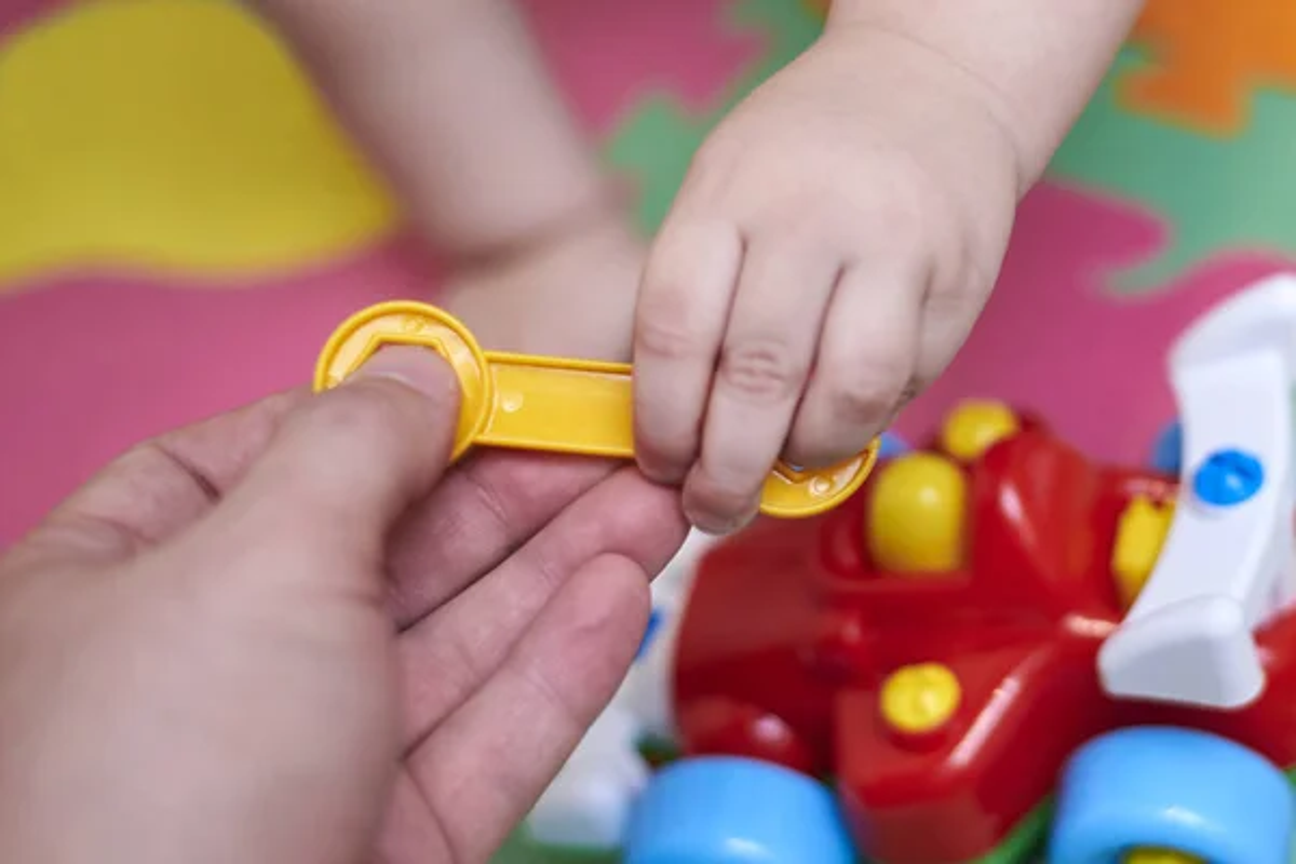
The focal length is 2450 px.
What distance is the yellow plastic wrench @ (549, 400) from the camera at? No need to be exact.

45 centimeters

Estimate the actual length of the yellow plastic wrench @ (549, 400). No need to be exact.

10 centimeters

